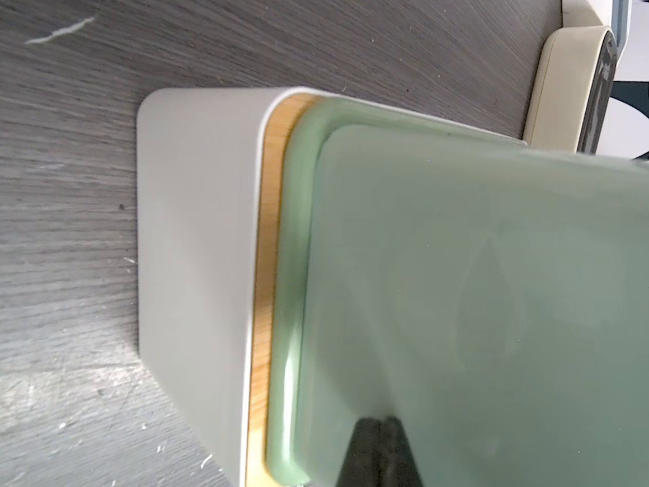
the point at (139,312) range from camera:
7 in
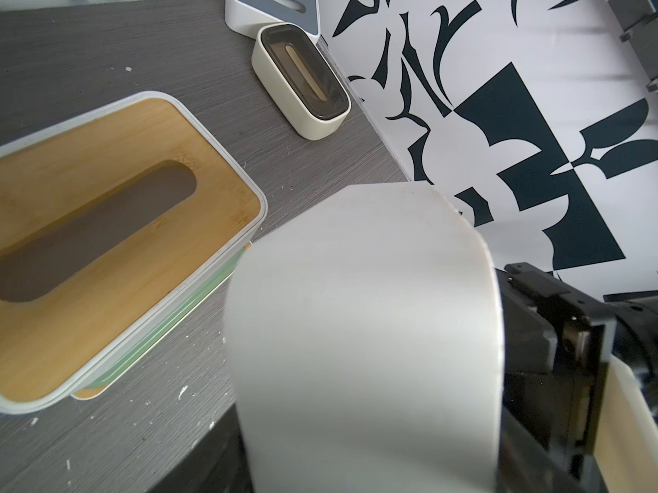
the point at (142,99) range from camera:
9 in
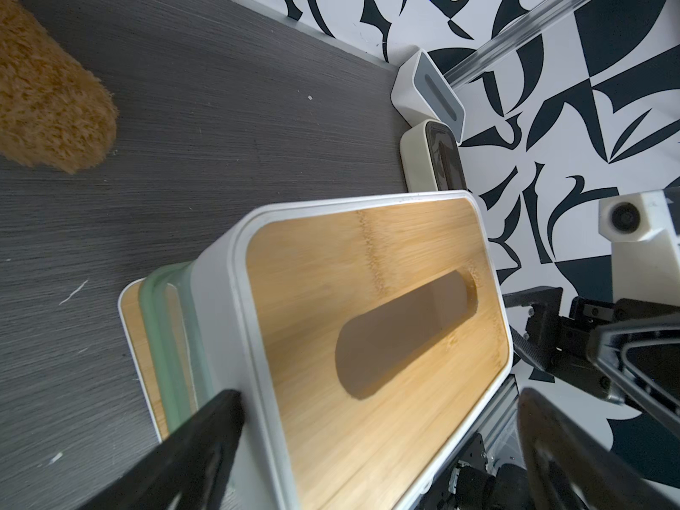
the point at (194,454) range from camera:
3 in
